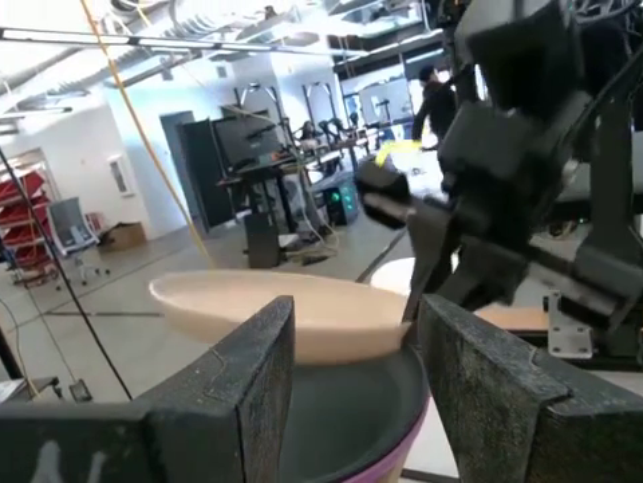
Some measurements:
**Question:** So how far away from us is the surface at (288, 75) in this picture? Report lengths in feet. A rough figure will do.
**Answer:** 18 ft.

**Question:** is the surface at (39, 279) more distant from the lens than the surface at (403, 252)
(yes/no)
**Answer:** Yes.

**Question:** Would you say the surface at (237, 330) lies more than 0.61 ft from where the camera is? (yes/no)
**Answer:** No.

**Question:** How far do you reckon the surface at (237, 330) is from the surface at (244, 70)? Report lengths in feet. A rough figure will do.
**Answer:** 20 ft.

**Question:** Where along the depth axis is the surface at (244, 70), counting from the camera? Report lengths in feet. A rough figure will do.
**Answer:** 18 ft.

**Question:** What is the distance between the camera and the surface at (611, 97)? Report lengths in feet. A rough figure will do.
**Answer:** 1 ft.

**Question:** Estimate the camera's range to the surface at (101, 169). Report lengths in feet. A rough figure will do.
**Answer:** 19 ft.

